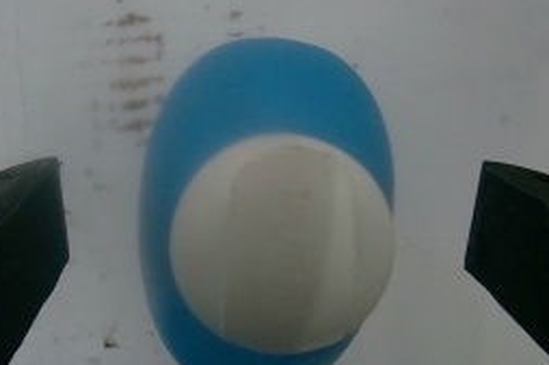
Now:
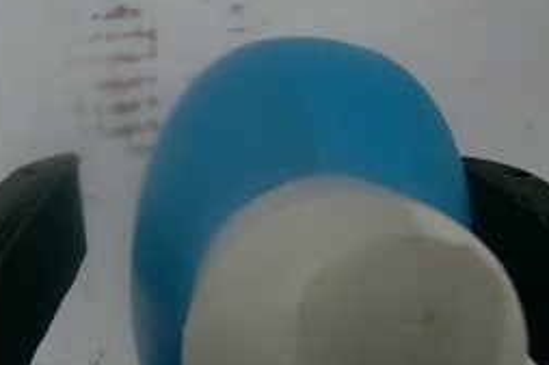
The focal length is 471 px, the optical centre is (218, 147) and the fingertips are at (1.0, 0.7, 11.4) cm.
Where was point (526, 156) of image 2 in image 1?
[504, 149]
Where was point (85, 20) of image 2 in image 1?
[99, 27]
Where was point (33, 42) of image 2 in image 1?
[53, 46]
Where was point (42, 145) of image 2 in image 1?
[59, 140]
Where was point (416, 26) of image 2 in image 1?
[395, 30]
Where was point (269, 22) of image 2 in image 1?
[263, 27]
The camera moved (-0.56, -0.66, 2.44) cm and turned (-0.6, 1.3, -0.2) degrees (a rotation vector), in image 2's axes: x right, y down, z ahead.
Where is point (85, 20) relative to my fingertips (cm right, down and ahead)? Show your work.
In image 1: (99, 27)
Lens distortion: small
With the camera's turn undone = (99, 27) rotated by (0.6, -1.3, 0.2) degrees = (88, 21)
Parallax in x = 88 - 85 = 3 px, too small to triangulate
Estimated depth ≈ 22.4 cm
Right of the camera = (x - centre x) * depth / focal length = (85 - 218) * 22.4 / 471 = -6.3 cm
Down from the camera = (y - centre y) * depth / focal length = (20 - 147) * 22.4 / 471 = -6.0 cm
From the fingertips = (right, down, depth) - fingertips = (-6.3, -6.0, 22.4) - (1.0, 0.7, 11.4) = (-7.3, -6.7, 11.0) cm
Between the fingers? no
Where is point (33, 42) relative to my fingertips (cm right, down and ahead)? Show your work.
In image 1: (53, 46)
Lens distortion: small
With the camera's turn undone = (53, 46) rotated by (0.6, -1.3, 0.2) degrees = (41, 39)
Parallax in x = 41 - 33 = 8 px, too small to triangulate
Estimated depth ≈ 22.5 cm
Right of the camera = (x - centre x) * depth / focal length = (33 - 218) * 22.5 / 471 = -8.8 cm
Down from the camera = (y - centre y) * depth / focal length = (42 - 147) * 22.5 / 471 = -5.0 cm
From the fingertips = (right, down, depth) - fingertips = (-8.8, -5.0, 22.5) - (1.0, 0.7, 11.4) = (-9.8, -5.7, 11.1) cm
Between the fingers? no
